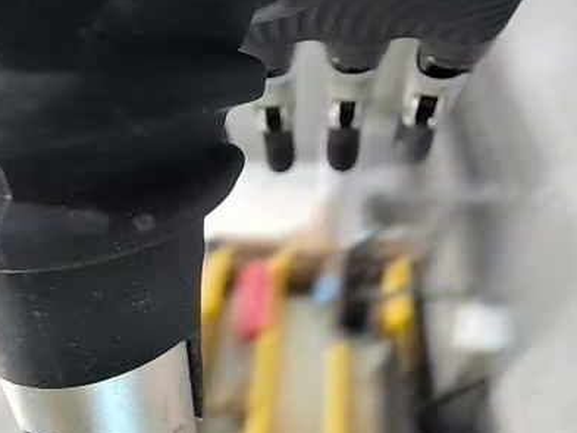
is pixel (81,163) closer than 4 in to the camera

yes

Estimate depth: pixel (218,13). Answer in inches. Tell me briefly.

2.3 in, roughly.

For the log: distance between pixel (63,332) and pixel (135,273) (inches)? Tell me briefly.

The distance is about 0.6 in.

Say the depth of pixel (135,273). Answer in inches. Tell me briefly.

Estimated at 2.8 in.

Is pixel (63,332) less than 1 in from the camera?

no

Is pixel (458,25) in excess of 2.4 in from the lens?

yes

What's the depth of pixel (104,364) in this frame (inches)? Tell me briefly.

Approximately 3.1 in.

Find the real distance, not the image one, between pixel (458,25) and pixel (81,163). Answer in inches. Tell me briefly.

I get 3.0 in.

